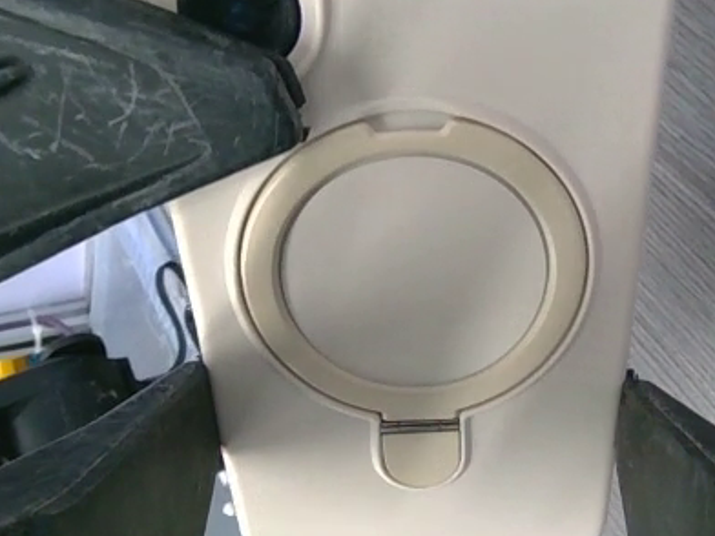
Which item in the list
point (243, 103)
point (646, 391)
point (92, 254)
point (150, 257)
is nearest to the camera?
point (243, 103)

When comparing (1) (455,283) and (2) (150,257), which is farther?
(2) (150,257)

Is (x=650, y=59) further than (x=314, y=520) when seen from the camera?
No

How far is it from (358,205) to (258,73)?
2.8cm

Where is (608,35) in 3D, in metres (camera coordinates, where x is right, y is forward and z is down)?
(0.036, 0.110, -0.033)

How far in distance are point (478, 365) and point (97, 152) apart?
0.069 meters

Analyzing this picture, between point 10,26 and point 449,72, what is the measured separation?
0.057m

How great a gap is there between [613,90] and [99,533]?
0.090m

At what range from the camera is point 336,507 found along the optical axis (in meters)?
0.151

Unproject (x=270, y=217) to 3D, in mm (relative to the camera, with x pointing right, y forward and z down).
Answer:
(-13, 124, -8)

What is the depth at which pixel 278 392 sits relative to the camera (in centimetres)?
14.0

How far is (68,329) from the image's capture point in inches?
30.93

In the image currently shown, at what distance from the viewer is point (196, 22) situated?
0.109 m

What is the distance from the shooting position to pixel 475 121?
4.57 inches

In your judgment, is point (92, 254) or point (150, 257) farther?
point (92, 254)

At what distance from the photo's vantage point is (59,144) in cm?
11.1

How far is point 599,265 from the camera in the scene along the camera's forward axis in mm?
125

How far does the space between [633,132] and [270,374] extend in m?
0.072

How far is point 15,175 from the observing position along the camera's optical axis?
114 millimetres

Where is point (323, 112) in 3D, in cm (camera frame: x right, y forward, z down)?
(-0.5, 11.7, -2.3)

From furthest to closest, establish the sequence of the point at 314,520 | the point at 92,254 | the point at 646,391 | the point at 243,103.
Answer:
1. the point at 92,254
2. the point at 314,520
3. the point at 646,391
4. the point at 243,103

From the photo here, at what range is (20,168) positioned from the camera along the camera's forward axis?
0.114 m

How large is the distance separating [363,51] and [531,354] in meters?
0.057
